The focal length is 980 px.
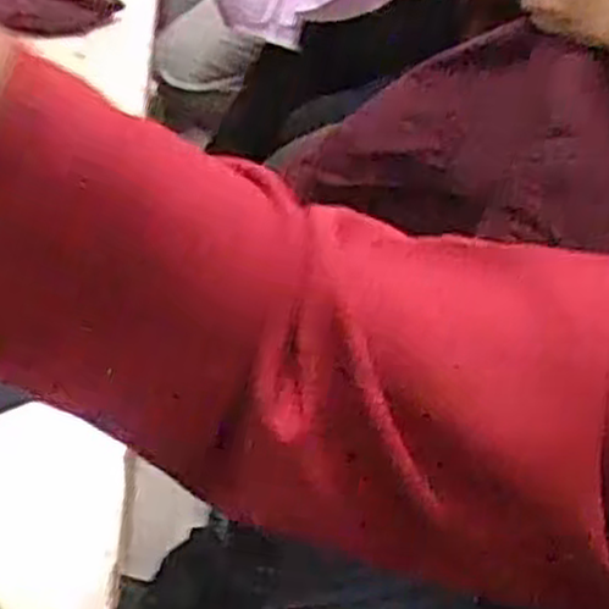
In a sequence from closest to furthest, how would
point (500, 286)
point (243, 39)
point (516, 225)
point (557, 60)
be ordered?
point (500, 286) → point (557, 60) → point (516, 225) → point (243, 39)

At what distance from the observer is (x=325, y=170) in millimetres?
973

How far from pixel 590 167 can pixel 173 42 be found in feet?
2.793

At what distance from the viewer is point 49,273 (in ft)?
0.916

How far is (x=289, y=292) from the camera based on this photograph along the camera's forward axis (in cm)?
31.5

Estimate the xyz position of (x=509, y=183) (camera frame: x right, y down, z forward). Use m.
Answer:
(0.200, -0.119, 0.971)

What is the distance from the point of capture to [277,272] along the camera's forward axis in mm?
314

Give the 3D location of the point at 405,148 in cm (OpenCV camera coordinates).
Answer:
(9.8, -15.2, 95.6)

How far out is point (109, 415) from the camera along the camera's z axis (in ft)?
1.019

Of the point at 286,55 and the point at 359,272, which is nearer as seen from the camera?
the point at 359,272

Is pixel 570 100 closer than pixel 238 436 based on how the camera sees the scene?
No

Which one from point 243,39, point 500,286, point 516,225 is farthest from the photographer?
point 243,39

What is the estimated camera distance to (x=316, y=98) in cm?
179.6

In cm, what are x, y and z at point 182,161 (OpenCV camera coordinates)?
(-3.9, -4.5, 30.7)

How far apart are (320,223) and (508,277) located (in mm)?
65

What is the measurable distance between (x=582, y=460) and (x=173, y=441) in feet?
0.410

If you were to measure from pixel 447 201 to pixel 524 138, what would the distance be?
0.357 feet

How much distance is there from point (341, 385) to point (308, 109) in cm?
155.6

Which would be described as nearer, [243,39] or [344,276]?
[344,276]

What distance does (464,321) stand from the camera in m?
0.311

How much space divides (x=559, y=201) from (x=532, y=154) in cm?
6.2

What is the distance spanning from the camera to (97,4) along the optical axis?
3.421 feet

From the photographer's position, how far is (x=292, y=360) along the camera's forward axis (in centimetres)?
31.4
